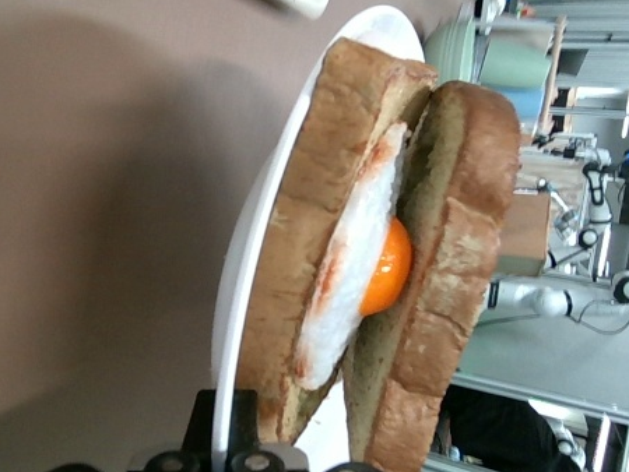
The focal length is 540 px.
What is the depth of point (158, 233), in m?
0.215
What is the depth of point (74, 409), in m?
0.184
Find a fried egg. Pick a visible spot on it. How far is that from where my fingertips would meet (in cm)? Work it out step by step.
Where the fingertips would meet: pixel (226, 421), depth: about 16.4 cm
Fried egg: pixel (385, 270), depth: about 16.1 cm
Ahead = object depth - fingertip depth = 16.1 - 16.4 = -0.3 cm
Right of the fingertips: about 4.7 cm
Down from the fingertips: about -4.6 cm
Distance = sqrt(ahead^2 + right^2 + down^2) = sqrt((-0.3)^2 + 4.7^2 + (-4.6)^2) = 6.6 cm
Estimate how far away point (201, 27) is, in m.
0.224
